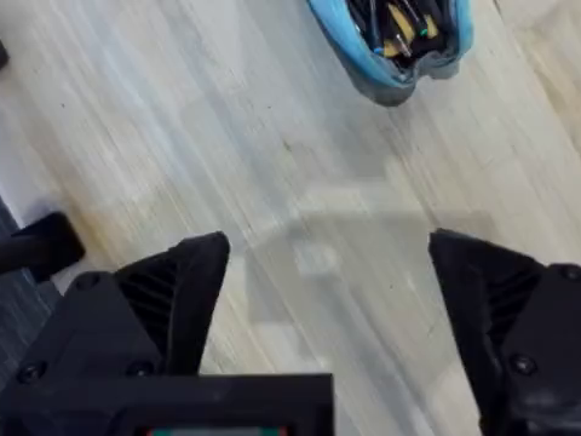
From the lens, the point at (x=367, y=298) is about 38.0 centimeters away.
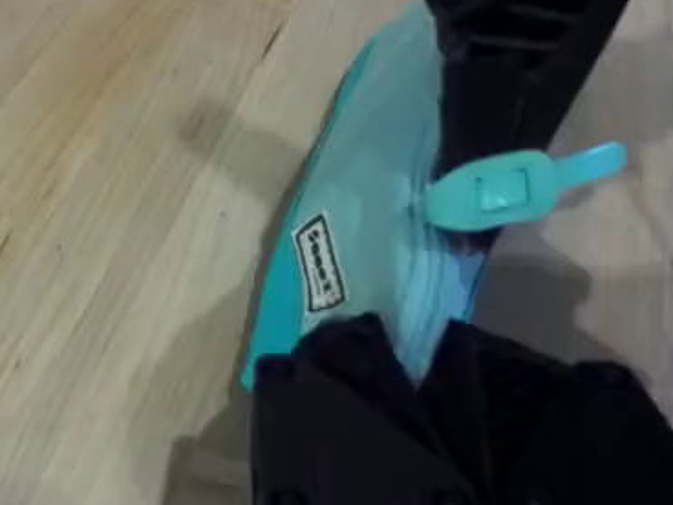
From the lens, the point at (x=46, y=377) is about 22.5 centimeters away.
